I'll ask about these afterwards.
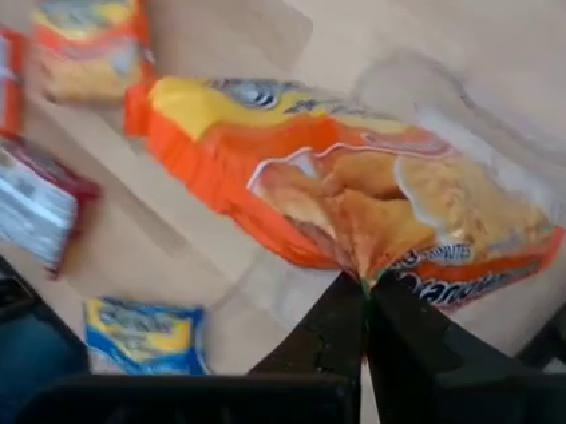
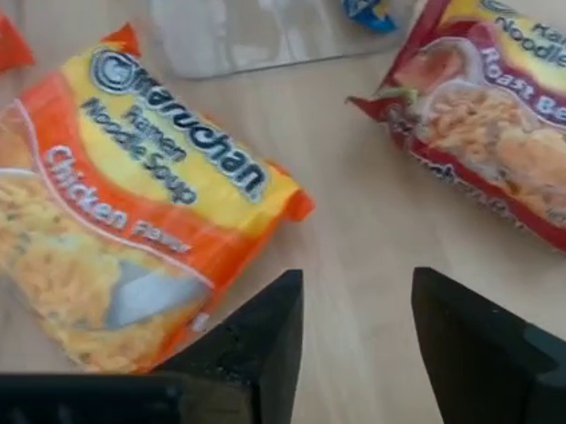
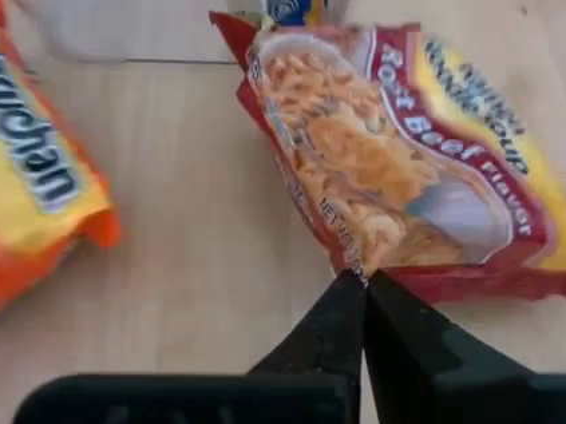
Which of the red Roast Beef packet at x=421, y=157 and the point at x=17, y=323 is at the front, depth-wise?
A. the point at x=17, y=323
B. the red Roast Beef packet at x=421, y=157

B

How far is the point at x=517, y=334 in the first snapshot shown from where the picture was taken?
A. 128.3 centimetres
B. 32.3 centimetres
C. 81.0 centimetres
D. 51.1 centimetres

B

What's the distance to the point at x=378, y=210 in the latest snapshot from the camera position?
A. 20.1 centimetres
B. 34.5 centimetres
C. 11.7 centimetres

C

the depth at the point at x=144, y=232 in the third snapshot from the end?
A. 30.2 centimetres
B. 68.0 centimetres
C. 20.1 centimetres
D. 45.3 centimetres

D

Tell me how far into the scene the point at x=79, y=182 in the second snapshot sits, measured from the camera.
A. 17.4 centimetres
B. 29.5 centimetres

A

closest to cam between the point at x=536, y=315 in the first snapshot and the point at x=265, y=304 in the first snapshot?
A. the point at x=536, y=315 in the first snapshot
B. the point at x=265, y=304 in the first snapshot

A

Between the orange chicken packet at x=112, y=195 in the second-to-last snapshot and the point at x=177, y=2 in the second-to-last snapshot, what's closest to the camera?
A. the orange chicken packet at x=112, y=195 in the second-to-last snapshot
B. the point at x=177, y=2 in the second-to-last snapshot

A

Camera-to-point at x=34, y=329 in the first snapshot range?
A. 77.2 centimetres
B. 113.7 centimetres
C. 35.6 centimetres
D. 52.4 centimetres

D

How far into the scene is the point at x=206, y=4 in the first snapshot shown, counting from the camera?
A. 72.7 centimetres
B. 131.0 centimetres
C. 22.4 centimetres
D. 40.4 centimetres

D

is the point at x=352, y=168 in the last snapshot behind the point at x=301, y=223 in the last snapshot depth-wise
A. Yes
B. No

B

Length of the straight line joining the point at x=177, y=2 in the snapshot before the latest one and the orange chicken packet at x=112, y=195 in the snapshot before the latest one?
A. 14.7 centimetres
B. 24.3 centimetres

A

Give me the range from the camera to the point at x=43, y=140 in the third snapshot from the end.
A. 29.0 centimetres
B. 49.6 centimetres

B

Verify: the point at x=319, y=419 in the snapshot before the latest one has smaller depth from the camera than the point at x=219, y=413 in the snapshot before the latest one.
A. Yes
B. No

B

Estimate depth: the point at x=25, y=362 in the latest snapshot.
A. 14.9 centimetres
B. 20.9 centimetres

A

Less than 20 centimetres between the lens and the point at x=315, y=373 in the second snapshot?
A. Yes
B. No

A

